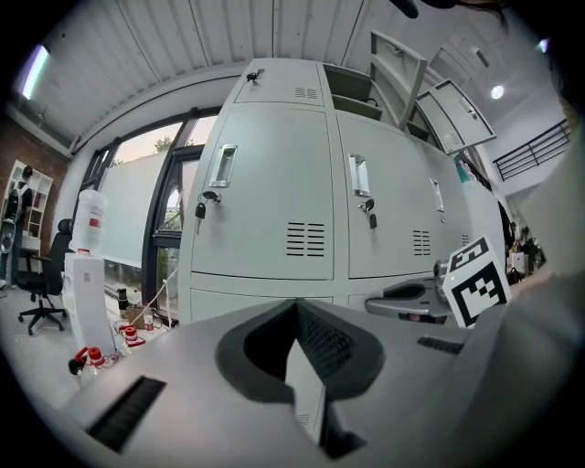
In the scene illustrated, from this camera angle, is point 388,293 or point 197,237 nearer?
point 388,293

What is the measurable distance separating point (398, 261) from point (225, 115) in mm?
556

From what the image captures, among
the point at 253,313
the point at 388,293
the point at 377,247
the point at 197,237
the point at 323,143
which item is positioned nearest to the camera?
the point at 253,313

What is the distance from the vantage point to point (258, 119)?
11.17 inches

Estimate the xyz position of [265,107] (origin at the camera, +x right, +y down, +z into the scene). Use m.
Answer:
(-0.075, -0.342, 0.294)

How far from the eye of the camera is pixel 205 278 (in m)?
0.216

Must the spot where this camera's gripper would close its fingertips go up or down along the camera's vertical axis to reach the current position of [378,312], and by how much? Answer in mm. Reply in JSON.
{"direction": "down", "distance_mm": 66}

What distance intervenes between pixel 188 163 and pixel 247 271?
1.673m

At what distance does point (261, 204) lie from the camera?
24.7 centimetres

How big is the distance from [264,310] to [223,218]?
203mm

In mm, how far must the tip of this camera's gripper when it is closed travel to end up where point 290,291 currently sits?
124

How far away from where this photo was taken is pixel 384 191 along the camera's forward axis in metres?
0.274

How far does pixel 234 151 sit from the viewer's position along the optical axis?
0.863ft

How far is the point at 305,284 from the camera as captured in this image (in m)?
0.228

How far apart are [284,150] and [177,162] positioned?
5.462ft

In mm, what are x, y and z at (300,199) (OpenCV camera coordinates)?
(13, -63, 254)

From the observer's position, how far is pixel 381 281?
0.238 meters

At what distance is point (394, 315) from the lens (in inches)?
5.79

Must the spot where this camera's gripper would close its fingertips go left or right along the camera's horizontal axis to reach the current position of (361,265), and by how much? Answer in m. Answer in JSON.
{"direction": "right", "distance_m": 0.121}

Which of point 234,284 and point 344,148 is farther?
point 344,148

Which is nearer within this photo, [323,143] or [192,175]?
[323,143]

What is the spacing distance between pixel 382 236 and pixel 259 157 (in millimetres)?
304

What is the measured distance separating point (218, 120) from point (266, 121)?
0.133m

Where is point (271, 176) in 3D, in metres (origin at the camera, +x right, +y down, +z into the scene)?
(-0.044, -0.111, 0.258)

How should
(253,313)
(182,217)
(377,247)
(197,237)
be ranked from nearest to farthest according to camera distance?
(253,313), (197,237), (377,247), (182,217)

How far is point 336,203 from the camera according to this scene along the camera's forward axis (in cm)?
25.8

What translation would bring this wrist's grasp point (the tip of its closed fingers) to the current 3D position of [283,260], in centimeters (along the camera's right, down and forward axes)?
(-2.4, -0.7, 12.3)
